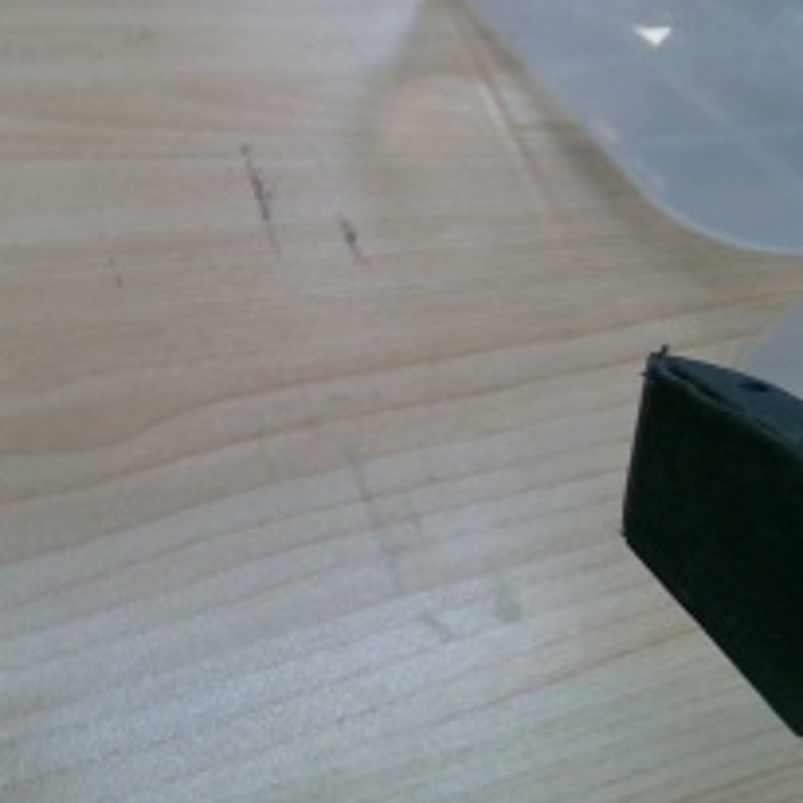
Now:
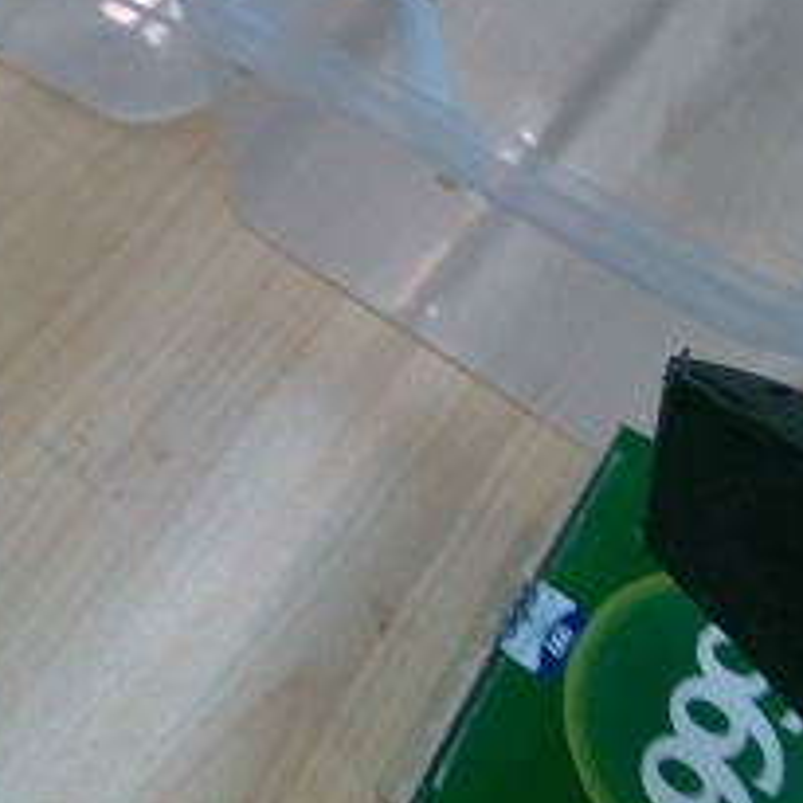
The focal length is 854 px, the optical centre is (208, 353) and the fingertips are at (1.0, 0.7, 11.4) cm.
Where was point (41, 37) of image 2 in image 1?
[591, 94]
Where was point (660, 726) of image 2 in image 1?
out of view
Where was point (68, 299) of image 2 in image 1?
[478, 351]
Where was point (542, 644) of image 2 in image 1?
out of view
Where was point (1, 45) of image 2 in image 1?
[545, 71]
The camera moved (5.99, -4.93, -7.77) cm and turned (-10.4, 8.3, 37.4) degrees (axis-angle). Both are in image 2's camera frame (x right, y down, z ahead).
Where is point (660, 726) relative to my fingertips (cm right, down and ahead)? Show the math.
Same point in image 1: out of view, so can't triangulate
Estimated depth: about 14.7 cm
Right of the camera = (x - centre x) * depth / focal length = (660 - 208) * 14.7 / 854 = 7.8 cm
Down from the camera = (y - centre y) * depth / focal length = (726 - 353) * 14.7 / 854 = 6.4 cm
From the fingertips = (right, down, depth) - fingertips = (7.8, 6.4, 14.7) - (1.0, 0.7, 11.4) = (6.8, 5.7, 3.3) cm
Would closing now pinch that exact spot? no
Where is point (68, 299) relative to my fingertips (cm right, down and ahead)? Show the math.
Same point in image 1: (478, 351)
Lens distortion: small
Corrected for the turn = (478, 351) rotated by (10.4, -8.3, -37.4) degrees = (256, 81)
Shift in y = 81 - 299 = -218 px
Pixels from centre = 81 - 353 = -272 px
Depth = (focal length * move down - pixels from centre * move ahead) / shift = (854 * (-4.93) - (-272) * (-7.77)) / (-218) = (-4210.22 - 2113.44) / (-218) = -6323.66 / (-218) = 29.0 cm
Right of the camera = (x - centre x) * depth / focal length = (68 - 208) * 29.0 / 854 = -4.8 cm
Down from the camera = (y - centre y) * depth / focal length = (299 - 353) * 29.0 / 854 = -1.8 cm
From the fingertips = (right, down, depth) - fingertips = (-4.8, -1.8, 29.0) - (1.0, 0.7, 11.4) = (-5.8, -2.5, 17.6) cm
Would closing now pinch that exact spot? no
